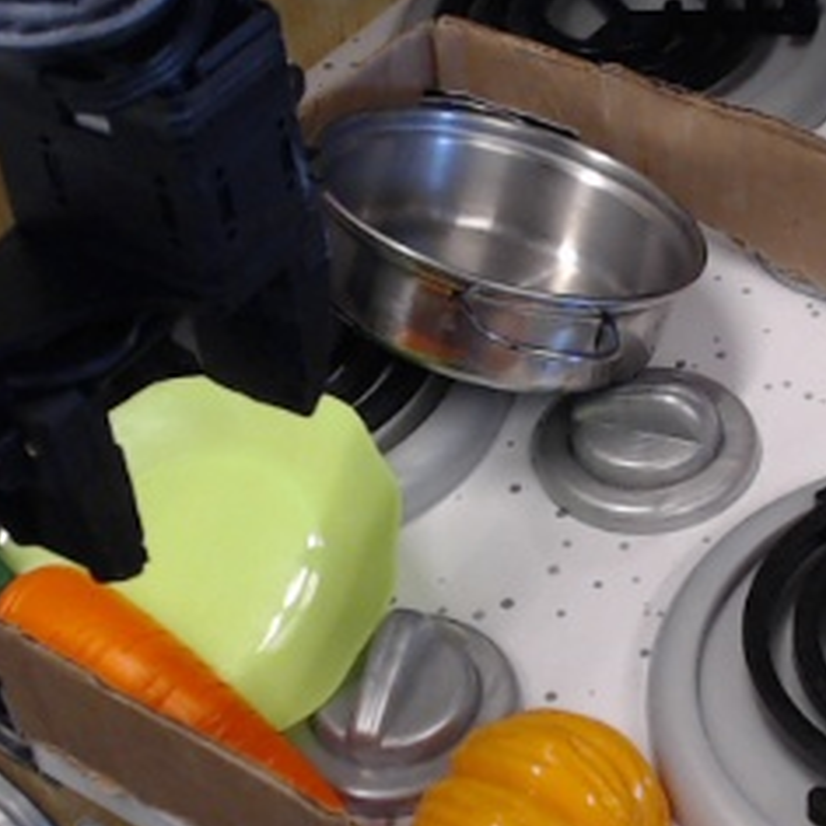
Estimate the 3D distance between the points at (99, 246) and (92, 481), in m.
0.041
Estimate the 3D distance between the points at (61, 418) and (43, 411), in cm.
0.3
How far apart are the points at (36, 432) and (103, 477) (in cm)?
1.9
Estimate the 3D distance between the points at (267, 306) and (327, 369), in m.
0.019
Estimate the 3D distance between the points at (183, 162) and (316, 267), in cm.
7.6
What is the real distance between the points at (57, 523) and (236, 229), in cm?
7.8
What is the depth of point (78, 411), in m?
0.363
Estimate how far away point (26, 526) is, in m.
0.397
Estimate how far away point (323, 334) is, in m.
0.422
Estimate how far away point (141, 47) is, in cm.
33.0
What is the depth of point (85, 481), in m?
0.371
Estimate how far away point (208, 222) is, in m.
0.344
